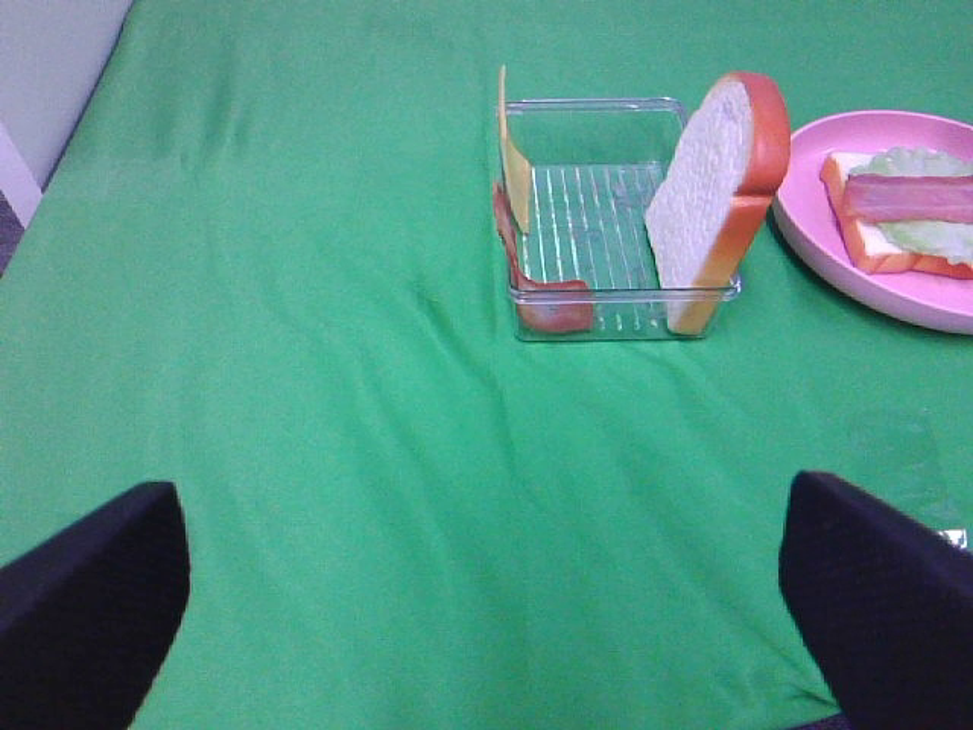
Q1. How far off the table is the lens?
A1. 35.6 cm

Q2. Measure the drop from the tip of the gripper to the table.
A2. 24.2 cm

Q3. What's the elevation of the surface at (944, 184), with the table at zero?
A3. 2.9 cm

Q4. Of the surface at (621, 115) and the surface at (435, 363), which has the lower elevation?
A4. the surface at (435, 363)

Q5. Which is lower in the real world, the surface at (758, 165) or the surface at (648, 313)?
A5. the surface at (648, 313)

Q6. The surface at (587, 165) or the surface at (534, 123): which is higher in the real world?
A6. the surface at (534, 123)

